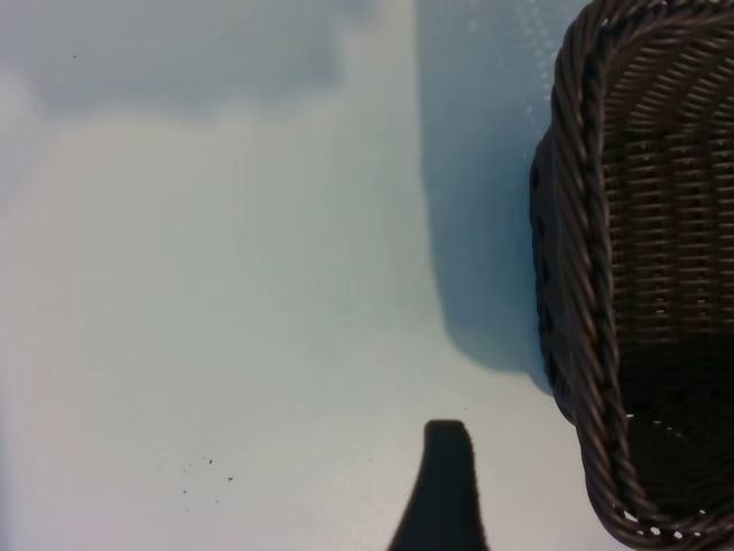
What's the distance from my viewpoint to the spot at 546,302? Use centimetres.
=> Close to 32.9 centimetres.
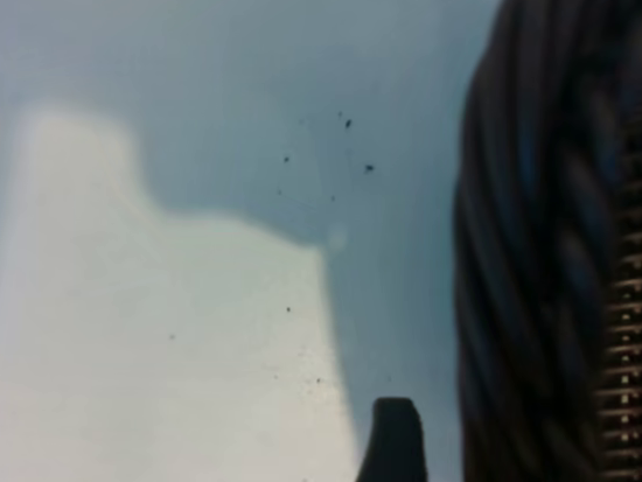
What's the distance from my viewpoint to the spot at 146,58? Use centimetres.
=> Close to 18.4 centimetres.
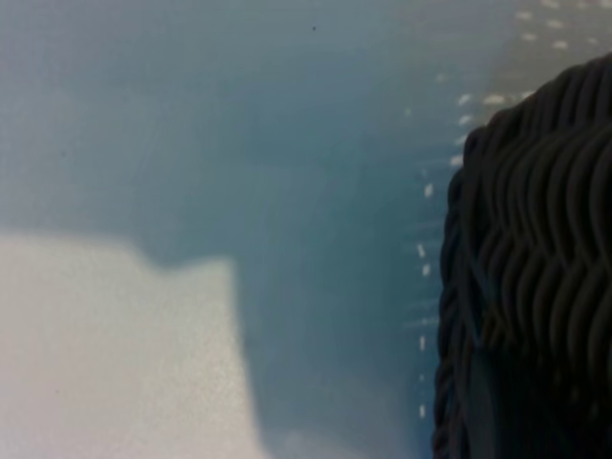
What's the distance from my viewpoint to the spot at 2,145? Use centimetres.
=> Close to 13.9 centimetres.
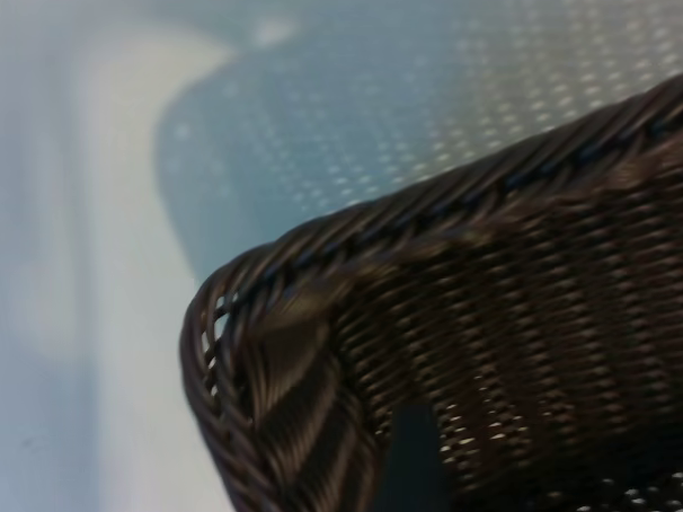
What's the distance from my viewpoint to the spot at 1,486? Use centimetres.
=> Close to 31.8 centimetres.
